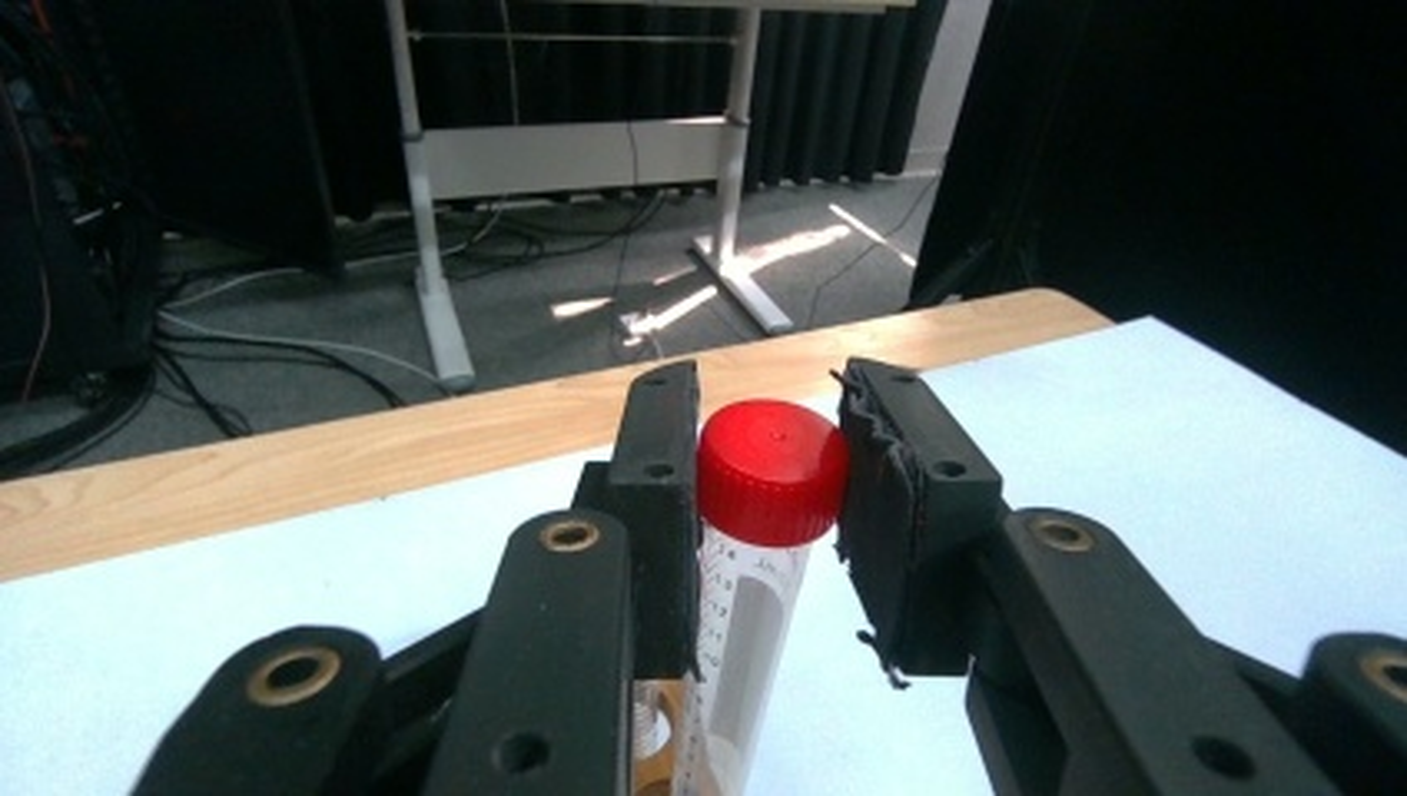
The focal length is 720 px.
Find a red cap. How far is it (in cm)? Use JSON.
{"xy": [774, 456], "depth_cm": 9.0}
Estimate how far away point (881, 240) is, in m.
2.189
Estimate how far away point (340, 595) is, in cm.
31.1
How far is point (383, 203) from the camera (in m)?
2.010
